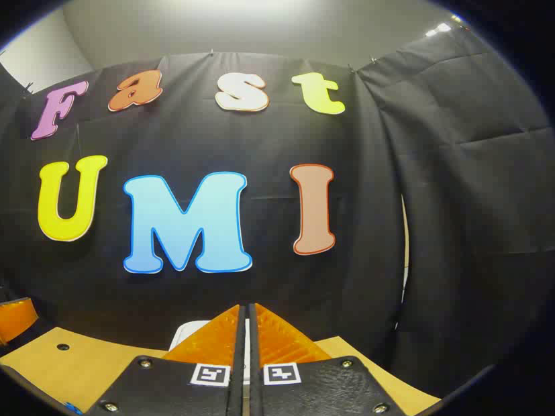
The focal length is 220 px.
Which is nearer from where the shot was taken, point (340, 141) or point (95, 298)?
point (95, 298)

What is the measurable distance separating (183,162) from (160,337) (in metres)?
0.612

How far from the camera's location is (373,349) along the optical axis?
2.077 ft

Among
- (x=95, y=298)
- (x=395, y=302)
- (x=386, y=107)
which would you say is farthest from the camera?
(x=386, y=107)

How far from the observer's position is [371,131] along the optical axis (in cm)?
72.9

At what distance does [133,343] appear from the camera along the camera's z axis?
44.3 cm

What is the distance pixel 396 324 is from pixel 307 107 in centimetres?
97.3

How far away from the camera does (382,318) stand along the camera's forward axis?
25.00 inches

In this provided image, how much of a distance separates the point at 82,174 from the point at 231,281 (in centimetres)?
58.8

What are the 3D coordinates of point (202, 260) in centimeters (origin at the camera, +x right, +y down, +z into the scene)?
(-18.9, 15.1, 50.9)

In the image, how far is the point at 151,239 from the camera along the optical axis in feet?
1.581

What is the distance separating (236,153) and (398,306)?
0.820 metres

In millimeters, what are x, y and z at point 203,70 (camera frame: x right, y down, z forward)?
(-259, -612, 630)

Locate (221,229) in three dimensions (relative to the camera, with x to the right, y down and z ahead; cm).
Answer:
(-14.2, 6.4, 53.5)

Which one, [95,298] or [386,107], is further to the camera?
[386,107]

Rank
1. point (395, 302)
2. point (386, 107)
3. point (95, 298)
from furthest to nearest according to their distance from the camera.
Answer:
1. point (386, 107)
2. point (395, 302)
3. point (95, 298)

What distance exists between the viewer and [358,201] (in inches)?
27.27

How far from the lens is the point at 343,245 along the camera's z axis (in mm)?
666

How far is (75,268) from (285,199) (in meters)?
0.694

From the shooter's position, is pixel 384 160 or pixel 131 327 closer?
pixel 131 327

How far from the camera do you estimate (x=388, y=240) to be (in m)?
0.658

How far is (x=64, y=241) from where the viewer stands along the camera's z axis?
1.288ft

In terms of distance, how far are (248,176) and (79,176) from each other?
0.539 meters
